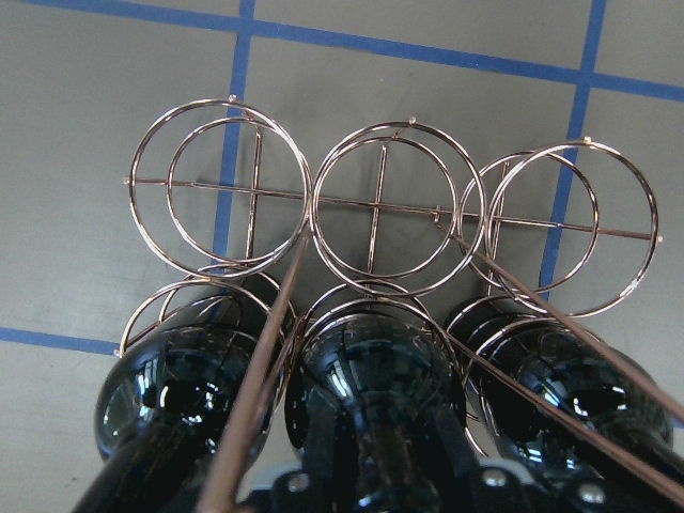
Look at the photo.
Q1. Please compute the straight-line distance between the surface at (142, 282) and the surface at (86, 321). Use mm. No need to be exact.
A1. 52 millimeters

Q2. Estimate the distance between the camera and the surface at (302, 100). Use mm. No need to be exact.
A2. 342 millimeters

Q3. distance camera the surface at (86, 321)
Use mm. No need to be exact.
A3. 362 millimeters

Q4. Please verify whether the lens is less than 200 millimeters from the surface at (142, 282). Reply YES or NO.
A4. NO

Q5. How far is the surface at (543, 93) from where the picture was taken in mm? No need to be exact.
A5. 343 millimeters

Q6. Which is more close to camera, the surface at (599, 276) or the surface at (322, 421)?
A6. The surface at (322, 421)

